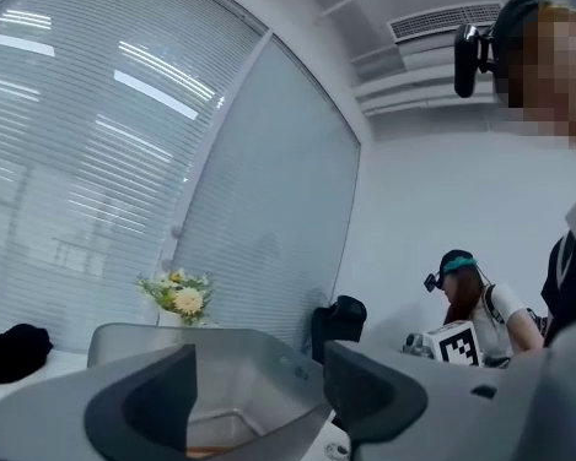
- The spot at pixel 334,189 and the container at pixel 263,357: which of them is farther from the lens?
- the spot at pixel 334,189
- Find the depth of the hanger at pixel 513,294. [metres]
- This image doesn't seem to have a hanger in it.
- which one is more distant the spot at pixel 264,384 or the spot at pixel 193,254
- the spot at pixel 193,254
